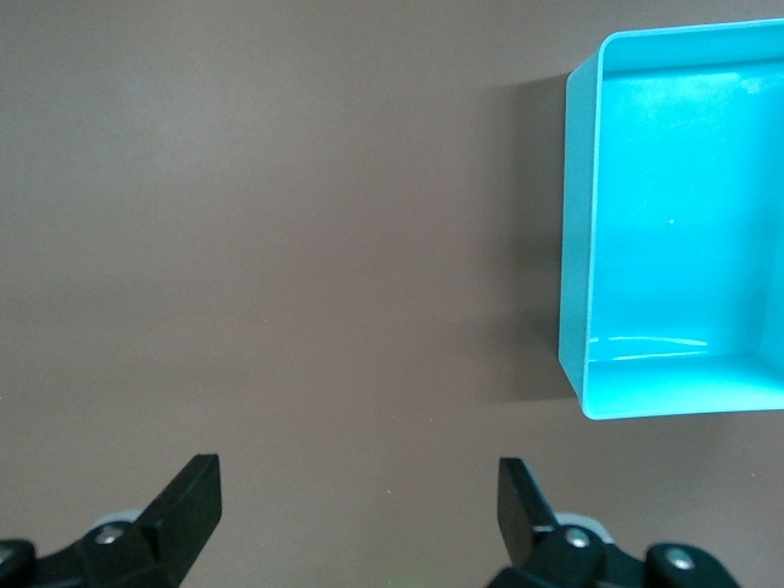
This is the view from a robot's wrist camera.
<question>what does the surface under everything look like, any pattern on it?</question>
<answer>It's a plain grey-brown surface with a few tiny light specks and no real pattern.</answer>
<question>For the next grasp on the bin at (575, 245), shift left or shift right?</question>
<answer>Right</answer>
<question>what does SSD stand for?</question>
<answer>Solid-state drive</answer>
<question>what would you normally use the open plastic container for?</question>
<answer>It's normally used for holding or sorting small items.</answer>
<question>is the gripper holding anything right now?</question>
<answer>No, there's nothing between the gripper's fingers.</answer>
